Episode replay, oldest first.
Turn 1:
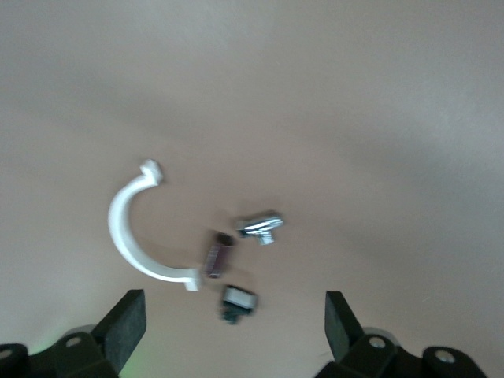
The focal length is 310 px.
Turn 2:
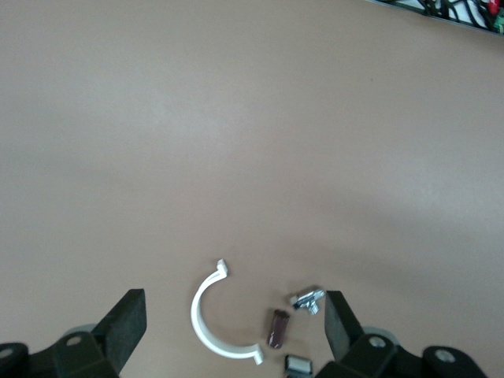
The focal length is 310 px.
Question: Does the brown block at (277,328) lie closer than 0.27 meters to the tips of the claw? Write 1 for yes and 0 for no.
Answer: 0

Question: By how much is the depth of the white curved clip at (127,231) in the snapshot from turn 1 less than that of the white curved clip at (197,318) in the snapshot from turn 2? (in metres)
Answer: 0.099

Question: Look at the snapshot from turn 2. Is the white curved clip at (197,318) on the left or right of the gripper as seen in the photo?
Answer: left

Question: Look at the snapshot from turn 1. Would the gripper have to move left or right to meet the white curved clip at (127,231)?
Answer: left

